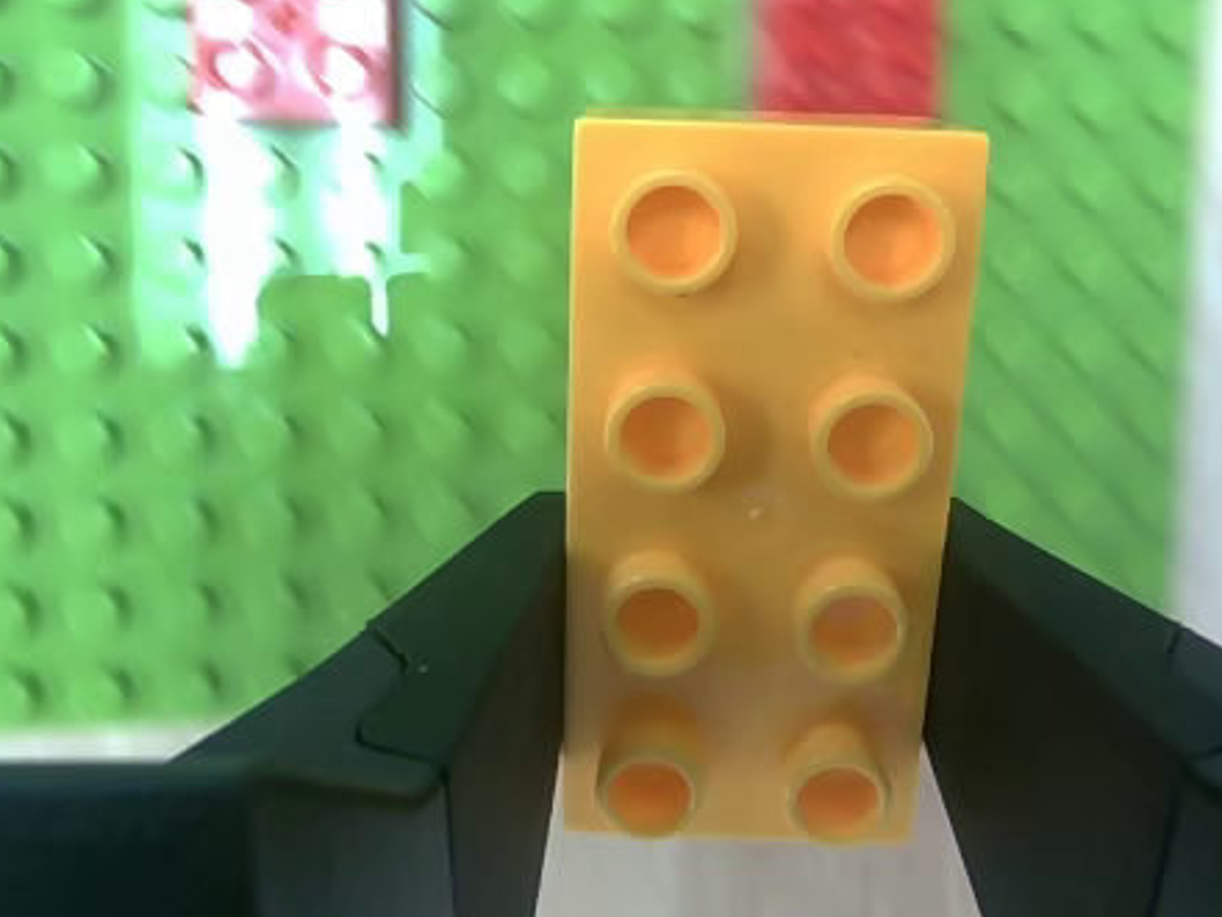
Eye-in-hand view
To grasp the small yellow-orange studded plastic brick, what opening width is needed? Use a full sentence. The true width of the small yellow-orange studded plastic brick is 32 millimetres.
